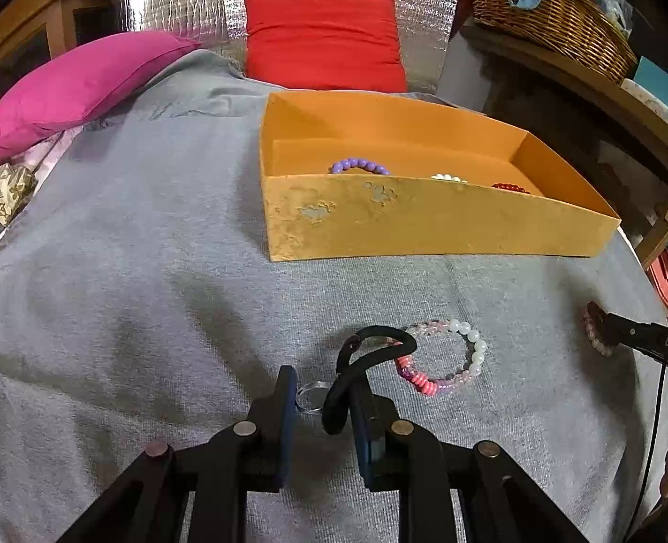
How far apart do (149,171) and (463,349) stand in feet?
1.110

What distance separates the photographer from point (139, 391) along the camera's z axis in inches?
4.79

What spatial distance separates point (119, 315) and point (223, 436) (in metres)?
0.140

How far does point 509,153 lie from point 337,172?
298 millimetres

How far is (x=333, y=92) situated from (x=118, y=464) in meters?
0.363

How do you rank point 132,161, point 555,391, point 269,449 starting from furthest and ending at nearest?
point 132,161 > point 555,391 > point 269,449

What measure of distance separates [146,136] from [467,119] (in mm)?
434

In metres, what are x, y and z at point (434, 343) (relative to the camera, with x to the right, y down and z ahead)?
(0.059, 0.041, 0.156)

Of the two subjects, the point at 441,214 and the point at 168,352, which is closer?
the point at 168,352

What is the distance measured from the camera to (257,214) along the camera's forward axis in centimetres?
21.6

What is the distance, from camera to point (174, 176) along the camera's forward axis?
250 millimetres

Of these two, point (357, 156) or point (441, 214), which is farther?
point (357, 156)

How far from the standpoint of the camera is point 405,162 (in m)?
0.293

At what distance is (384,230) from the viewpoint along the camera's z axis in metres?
0.174

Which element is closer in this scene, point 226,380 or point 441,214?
point 226,380

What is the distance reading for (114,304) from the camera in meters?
0.153

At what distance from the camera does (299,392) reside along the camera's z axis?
0.440 ft

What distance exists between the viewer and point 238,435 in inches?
2.58

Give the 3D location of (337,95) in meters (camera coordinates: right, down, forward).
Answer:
(0.006, -0.194, 0.275)

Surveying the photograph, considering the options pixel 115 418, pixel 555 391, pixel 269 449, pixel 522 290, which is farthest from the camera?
pixel 522 290

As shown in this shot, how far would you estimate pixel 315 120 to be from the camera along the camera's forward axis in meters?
0.295

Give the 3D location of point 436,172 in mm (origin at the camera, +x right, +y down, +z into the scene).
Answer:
(111, -110, 287)

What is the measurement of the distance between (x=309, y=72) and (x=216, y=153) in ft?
1.406
